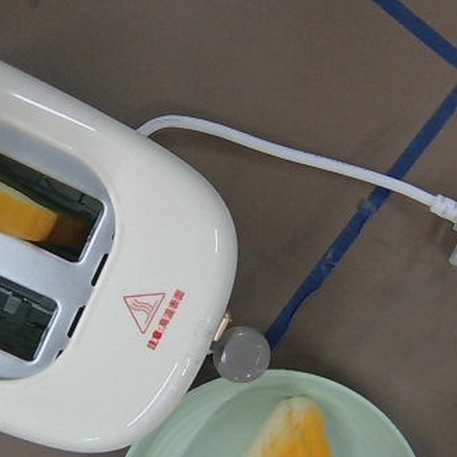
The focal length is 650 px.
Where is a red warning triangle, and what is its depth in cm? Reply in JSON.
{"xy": [143, 307], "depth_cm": 24.5}
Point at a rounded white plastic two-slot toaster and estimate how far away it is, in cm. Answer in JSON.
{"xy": [66, 342], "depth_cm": 25.0}
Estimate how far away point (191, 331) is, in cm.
24.8
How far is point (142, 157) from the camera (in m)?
0.243
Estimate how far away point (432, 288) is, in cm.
41.3
